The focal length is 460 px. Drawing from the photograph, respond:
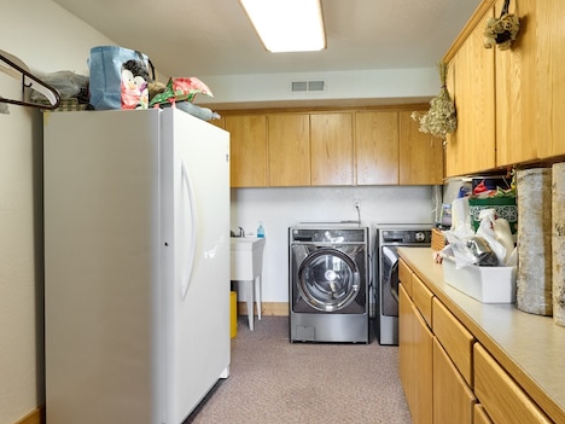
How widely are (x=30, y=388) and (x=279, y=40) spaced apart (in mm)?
2500

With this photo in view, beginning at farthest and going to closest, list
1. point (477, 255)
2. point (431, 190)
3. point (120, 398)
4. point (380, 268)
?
point (431, 190) → point (380, 268) → point (120, 398) → point (477, 255)

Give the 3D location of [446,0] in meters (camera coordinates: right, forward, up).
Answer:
(0.99, 2.82, 1.27)

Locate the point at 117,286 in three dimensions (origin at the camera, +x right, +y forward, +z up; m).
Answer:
(-0.82, 2.25, -0.37)

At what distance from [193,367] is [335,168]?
2615mm

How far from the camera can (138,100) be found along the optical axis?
2410 mm

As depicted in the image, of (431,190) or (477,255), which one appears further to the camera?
(431,190)

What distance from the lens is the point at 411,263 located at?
255cm

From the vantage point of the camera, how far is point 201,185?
100 inches

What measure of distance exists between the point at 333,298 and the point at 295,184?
122cm

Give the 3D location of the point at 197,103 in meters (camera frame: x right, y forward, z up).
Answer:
(-0.83, 4.49, 1.05)

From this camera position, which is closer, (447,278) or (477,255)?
(477,255)

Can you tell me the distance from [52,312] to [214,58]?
2410mm

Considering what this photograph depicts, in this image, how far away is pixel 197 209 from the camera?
2458 millimetres

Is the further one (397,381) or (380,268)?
(380,268)

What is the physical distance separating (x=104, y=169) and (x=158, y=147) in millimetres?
311

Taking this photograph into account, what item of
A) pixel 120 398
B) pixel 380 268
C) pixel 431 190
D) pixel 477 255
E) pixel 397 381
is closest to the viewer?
pixel 477 255

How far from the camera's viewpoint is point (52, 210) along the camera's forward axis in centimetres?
235

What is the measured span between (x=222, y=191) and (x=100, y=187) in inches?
32.4

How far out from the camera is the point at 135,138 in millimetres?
2247

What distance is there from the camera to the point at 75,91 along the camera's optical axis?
240 centimetres

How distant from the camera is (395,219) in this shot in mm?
4845

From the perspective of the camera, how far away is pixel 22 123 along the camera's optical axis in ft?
7.69
